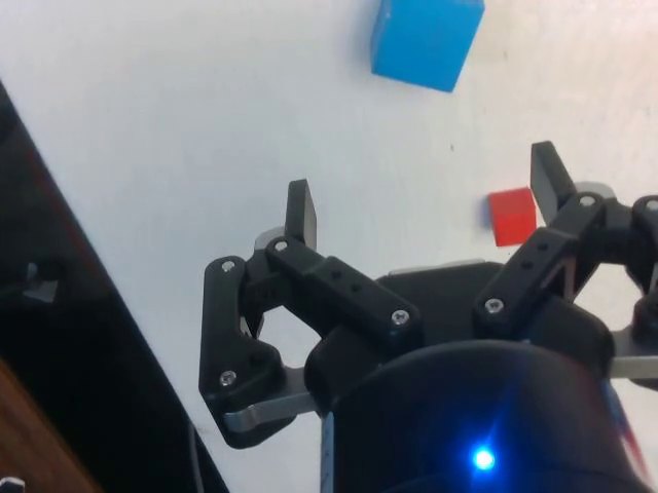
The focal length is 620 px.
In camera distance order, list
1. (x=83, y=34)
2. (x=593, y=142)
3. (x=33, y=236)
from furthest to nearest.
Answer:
(x=33, y=236) → (x=593, y=142) → (x=83, y=34)

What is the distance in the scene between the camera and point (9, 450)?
79.3cm

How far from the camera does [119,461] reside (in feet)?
7.17

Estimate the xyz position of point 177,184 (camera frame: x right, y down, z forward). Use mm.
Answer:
(-115, -55, 471)

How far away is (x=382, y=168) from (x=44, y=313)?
5.156 feet

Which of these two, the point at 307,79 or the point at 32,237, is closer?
the point at 307,79

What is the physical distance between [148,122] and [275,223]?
4.67 inches

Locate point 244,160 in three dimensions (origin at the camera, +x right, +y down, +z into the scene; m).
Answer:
(-0.063, -0.070, 0.454)

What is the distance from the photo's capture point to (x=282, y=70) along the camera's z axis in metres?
0.41

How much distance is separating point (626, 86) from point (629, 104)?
1.3cm

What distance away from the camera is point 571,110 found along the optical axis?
1.366 feet

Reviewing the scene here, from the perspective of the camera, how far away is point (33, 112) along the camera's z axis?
437mm

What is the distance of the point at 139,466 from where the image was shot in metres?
2.19

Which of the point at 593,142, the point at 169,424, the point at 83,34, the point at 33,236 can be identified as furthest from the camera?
the point at 169,424

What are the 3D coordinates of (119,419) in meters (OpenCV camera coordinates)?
(-0.689, 0.529, 2.054)

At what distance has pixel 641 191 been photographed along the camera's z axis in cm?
45.4

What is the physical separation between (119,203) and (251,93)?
0.14 metres

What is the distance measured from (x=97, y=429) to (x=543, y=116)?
2.02m

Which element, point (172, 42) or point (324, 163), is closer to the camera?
point (172, 42)

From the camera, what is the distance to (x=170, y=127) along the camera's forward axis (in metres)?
0.44

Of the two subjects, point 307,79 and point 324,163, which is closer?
point 307,79

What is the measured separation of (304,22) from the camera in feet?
1.27

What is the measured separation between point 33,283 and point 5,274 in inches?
2.87
